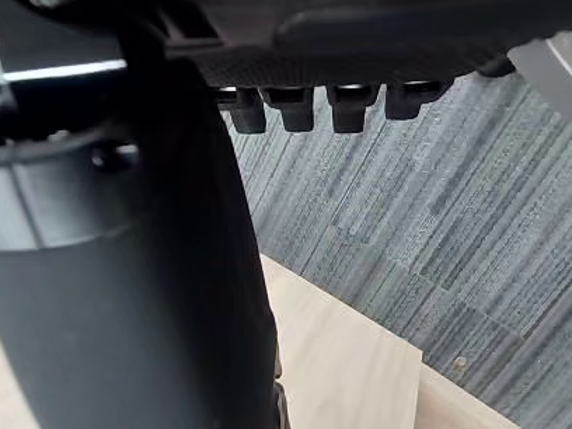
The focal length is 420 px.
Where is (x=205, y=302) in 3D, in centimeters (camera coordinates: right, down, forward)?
(-1.2, 1.3, 6.4)

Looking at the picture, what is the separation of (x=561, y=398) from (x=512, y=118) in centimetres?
39.2

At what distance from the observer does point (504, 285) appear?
579 mm

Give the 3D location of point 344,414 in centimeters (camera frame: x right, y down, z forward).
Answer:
(6.1, 20.6, 45.2)

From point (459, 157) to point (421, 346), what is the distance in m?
0.288

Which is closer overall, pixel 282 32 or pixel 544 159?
pixel 282 32

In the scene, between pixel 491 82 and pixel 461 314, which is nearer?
pixel 491 82

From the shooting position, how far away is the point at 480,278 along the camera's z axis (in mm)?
588

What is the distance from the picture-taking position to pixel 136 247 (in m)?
0.054

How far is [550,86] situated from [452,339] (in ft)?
1.759

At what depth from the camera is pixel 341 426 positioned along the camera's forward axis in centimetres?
43.4

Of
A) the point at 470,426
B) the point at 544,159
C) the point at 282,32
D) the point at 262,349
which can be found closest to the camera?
the point at 282,32

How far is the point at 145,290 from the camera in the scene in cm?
5.6

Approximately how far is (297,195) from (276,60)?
1.937 ft

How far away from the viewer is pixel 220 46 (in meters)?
0.063

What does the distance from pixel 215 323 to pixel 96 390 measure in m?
0.018

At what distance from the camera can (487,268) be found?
0.582m

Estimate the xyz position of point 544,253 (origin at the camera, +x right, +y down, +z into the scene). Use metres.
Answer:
(0.343, 0.051, 0.552)

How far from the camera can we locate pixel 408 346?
2.047ft

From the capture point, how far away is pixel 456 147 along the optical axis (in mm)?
561

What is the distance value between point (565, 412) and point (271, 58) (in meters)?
0.715

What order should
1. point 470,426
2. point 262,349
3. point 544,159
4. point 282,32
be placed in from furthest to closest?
point 470,426, point 544,159, point 262,349, point 282,32

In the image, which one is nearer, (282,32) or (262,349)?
(282,32)
